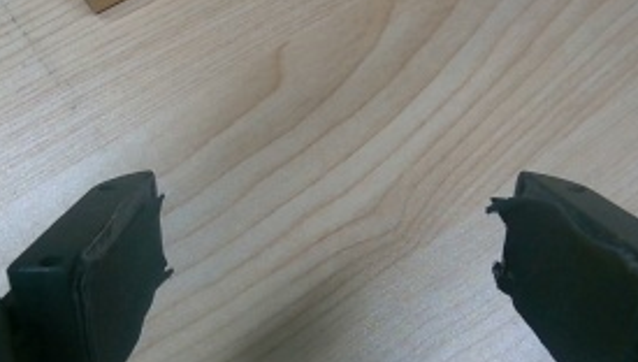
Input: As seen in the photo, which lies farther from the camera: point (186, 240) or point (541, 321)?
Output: point (186, 240)
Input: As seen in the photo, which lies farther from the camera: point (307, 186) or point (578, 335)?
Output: point (307, 186)
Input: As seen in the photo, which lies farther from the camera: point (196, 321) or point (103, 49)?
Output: point (103, 49)
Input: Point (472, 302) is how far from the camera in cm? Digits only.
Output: 15.7
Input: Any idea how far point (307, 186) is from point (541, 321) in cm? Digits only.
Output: 8.7
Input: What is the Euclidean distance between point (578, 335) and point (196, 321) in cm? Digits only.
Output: 10.2
